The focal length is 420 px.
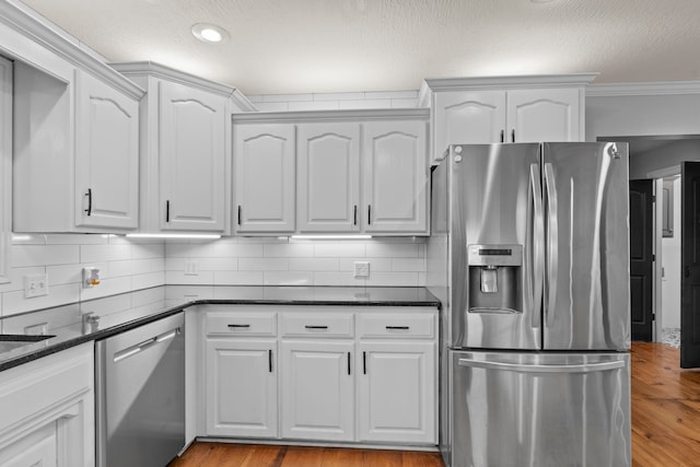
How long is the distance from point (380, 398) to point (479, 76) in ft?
7.49

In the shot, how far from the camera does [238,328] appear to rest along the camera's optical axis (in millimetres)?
2559

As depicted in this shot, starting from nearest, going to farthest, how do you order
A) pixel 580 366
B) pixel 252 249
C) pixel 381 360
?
pixel 580 366, pixel 381 360, pixel 252 249

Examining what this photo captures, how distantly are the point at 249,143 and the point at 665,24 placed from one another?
257cm

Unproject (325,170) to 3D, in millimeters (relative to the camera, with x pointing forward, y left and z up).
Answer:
(2838, 168, 434)

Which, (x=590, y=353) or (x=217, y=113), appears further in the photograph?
(x=217, y=113)

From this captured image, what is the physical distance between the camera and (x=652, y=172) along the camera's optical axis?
502 centimetres

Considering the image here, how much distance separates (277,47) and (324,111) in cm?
49

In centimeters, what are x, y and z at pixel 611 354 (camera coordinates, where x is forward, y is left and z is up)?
(213, -135, -62)

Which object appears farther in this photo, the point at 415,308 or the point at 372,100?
the point at 372,100

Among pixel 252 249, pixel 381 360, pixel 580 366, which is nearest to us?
pixel 580 366

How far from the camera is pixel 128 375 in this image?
1.90 metres

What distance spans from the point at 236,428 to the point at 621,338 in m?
2.23

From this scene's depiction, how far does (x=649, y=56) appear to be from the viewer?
2.70 meters

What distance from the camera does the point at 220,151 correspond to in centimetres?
280

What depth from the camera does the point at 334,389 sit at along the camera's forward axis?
8.25 ft

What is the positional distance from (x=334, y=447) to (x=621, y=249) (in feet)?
6.52

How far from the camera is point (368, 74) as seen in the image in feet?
9.77

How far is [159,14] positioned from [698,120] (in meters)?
3.80

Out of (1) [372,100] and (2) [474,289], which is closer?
(2) [474,289]

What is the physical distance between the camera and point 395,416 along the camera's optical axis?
2.49 m

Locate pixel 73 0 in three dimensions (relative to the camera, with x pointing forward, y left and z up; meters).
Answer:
(2.08, 1.39, 1.17)

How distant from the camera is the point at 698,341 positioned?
13.2 feet
